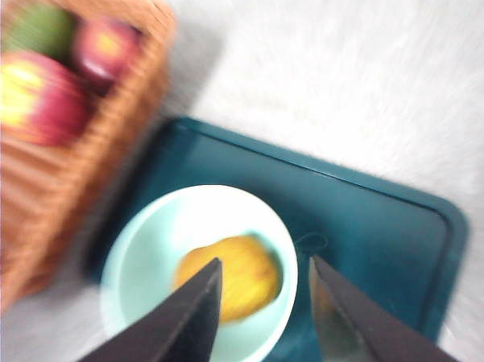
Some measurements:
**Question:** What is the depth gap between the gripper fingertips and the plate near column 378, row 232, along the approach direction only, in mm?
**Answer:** Around 132 millimetres.

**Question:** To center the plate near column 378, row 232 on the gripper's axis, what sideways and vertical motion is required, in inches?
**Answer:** 3.3 inches to the right, then 2.3 inches down.

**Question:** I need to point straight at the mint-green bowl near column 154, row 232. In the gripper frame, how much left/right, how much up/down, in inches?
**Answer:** 3.1 inches to the left, then 2.1 inches down.

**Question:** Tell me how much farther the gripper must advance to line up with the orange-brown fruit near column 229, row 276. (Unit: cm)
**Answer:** Around 9.2 centimetres.

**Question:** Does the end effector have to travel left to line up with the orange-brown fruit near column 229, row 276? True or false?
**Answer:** True.

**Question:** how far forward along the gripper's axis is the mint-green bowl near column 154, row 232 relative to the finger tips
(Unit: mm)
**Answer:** Around 121 millimetres.

